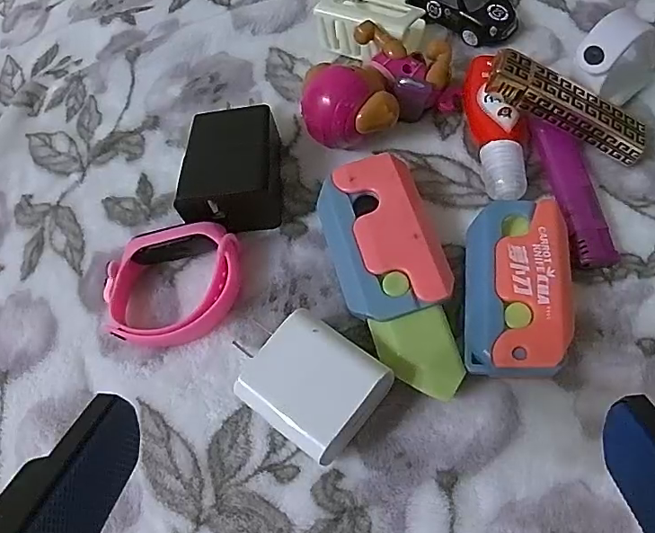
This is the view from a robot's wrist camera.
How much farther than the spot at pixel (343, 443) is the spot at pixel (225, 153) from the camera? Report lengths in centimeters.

Roughly 4.3 cm farther from the camera.

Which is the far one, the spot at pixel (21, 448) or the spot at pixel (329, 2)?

The spot at pixel (329, 2), by depth.

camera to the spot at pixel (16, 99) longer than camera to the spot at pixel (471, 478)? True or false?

True

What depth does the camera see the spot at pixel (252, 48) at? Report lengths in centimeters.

It's roughly 29.5 cm from the lens.

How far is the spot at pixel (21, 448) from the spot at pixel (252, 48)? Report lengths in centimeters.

Approximately 24.3 cm.

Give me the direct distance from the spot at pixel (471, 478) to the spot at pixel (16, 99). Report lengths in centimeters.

Straight line: 34.5 cm.

